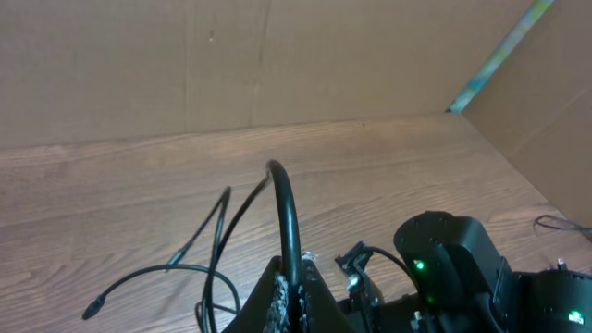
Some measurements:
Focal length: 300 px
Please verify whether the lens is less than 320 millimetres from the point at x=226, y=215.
no
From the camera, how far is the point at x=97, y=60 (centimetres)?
The depth is 49.1 centimetres.
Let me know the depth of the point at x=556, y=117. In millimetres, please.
I'd estimate 786 millimetres.
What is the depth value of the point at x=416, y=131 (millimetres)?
Close to 886 millimetres.
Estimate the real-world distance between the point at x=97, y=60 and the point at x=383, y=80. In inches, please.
Estimated: 24.7 inches.
